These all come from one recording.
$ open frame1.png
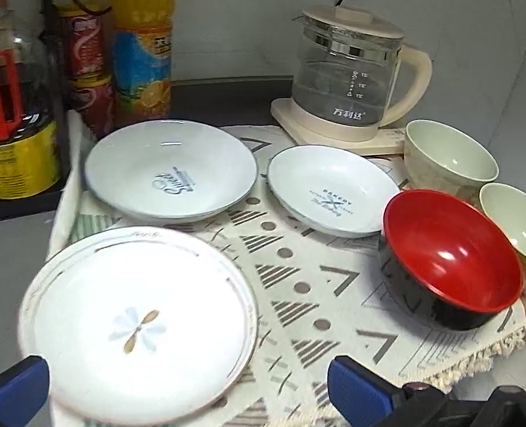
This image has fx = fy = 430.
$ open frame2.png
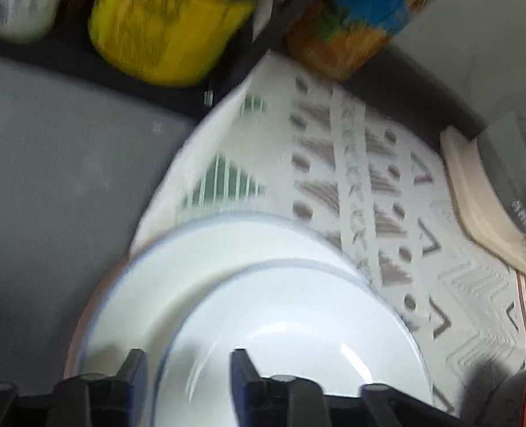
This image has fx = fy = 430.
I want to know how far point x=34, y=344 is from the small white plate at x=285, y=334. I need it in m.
approx. 0.122 meters

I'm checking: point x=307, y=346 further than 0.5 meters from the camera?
no

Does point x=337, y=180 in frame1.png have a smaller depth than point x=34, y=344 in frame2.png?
no

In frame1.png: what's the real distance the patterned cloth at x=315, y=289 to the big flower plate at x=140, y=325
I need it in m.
approx. 0.171 meters

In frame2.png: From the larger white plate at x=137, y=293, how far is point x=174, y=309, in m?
approx. 0.018 meters

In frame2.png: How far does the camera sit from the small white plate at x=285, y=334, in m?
approx. 0.198 meters

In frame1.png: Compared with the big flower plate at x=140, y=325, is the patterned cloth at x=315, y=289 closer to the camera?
no

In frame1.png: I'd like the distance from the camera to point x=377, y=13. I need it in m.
approx. 0.696 meters

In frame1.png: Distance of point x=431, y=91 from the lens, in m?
approx. 0.885 meters

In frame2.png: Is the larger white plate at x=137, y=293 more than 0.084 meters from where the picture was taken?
yes

